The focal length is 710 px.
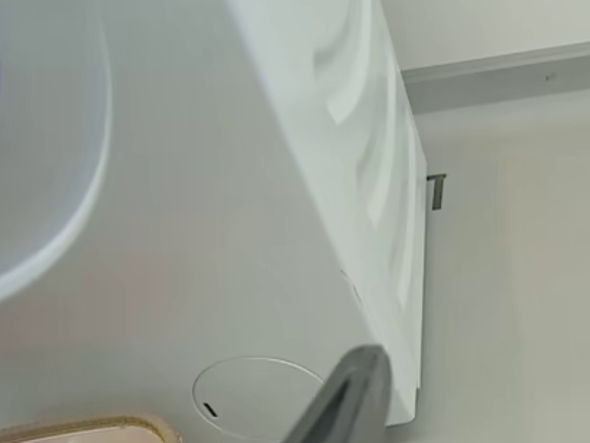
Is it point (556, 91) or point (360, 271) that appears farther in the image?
point (556, 91)

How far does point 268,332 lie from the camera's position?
51.3cm

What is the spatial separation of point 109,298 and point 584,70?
2.541 feet

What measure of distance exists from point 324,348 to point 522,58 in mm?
599

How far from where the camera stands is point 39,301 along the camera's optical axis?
0.51m

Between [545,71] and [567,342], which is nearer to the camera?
[567,342]

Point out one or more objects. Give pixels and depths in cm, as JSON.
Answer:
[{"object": "washing machine", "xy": [198, 144], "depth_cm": 42.9}]

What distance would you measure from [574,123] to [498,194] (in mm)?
171

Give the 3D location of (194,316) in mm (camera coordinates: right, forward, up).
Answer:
(-65, 509, -65)

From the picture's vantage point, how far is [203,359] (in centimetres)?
53.5

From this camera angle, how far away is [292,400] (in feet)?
1.81

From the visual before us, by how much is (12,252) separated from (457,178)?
1.710 ft

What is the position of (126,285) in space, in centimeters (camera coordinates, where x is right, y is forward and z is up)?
(-10.4, 49.8, -4.3)

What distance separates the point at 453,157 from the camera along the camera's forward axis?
3.010 ft

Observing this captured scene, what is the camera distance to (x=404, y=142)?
0.76m

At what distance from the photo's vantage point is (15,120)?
461 mm

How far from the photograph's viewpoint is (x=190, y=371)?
0.54 meters

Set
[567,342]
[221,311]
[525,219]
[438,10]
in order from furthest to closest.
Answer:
[438,10], [525,219], [567,342], [221,311]
